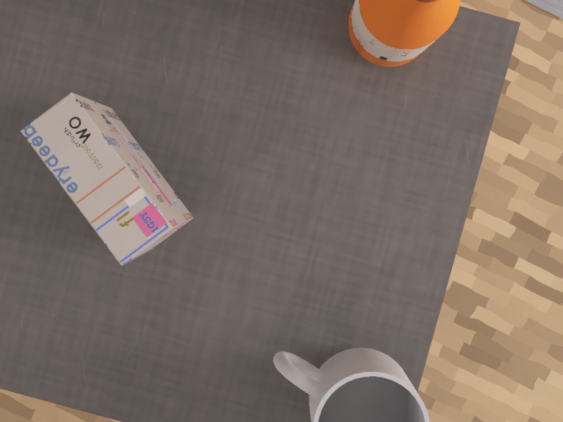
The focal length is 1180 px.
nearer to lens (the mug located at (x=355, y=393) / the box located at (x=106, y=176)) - The box.
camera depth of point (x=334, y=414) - 85.6 cm.
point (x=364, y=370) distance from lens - 76.0 cm.
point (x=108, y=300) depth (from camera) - 85.8 cm.
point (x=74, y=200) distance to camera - 68.9 cm.
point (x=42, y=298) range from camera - 85.8 cm.
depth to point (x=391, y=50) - 75.2 cm.
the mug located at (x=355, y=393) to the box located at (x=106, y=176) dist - 27.5 cm.
